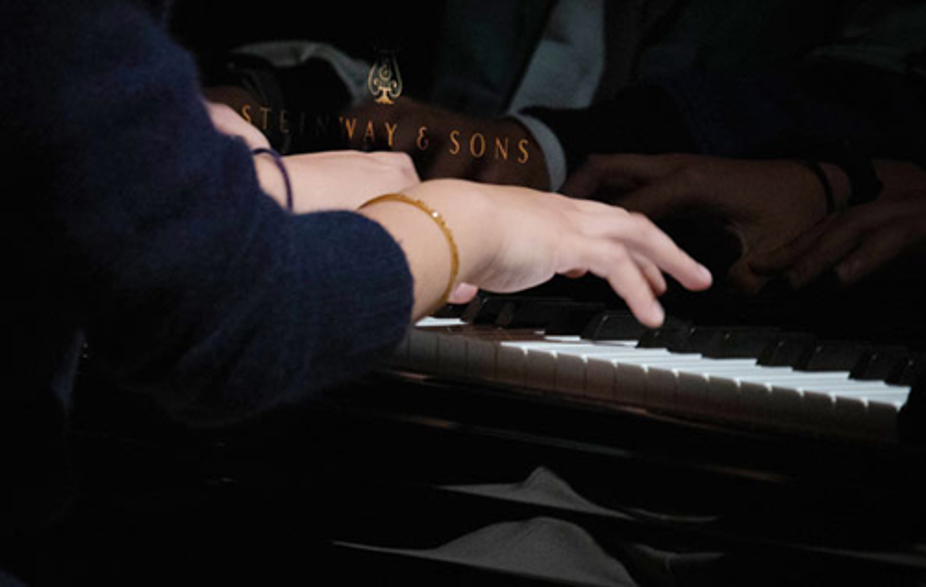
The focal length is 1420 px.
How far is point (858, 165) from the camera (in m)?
0.850
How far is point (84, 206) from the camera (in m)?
0.547
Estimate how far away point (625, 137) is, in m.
0.836
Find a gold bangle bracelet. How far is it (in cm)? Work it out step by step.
Location: (443, 228)
Edge pixels: (399, 195), (456, 278)
Apparent size = √((456 - 399)² + (278 - 195)²) = 101 px
Real size ≈ 4.7 cm
Distance from the camera = focal length × real size / apparent size = 1420 × 4.7 / 101 = 66.1 cm
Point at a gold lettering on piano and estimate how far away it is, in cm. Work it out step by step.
Location: (391, 134)
Edge pixels: (239, 112), (528, 152)
Apparent size = √((528 - 239)² + (152 - 112)²) = 292 px
Real size ≈ 16.7 cm
Distance from the camera = focal length × real size / apparent size = 1420 × 16.7 / 292 = 81.2 cm
